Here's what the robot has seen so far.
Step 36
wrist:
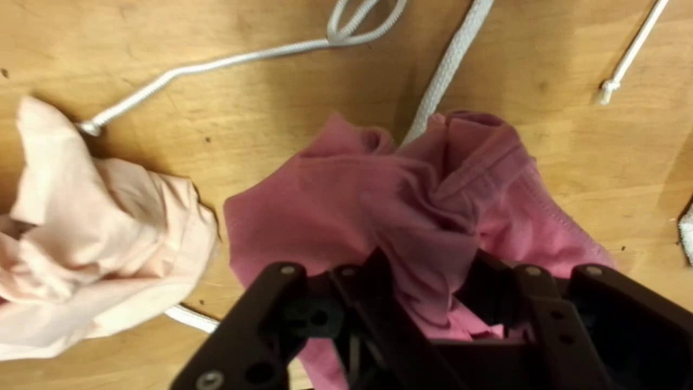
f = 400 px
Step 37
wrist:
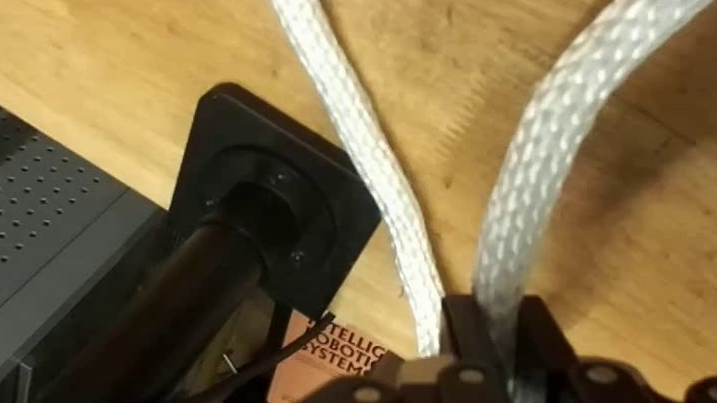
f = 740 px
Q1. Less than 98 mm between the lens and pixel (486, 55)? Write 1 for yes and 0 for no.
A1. 0

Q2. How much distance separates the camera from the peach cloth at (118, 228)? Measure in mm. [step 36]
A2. roughly 259 mm

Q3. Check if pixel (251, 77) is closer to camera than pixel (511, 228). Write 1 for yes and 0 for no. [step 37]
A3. 0

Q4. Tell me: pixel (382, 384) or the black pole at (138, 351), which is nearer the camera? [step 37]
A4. pixel (382, 384)

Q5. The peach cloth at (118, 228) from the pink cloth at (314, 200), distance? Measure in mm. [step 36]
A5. roughly 173 mm

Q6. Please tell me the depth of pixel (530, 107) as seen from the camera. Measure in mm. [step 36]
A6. roughly 347 mm

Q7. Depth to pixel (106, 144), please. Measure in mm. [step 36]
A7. roughly 318 mm

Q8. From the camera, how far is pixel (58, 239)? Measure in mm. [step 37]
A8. roughly 955 mm

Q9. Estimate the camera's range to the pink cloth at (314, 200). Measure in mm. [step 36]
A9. roughly 154 mm

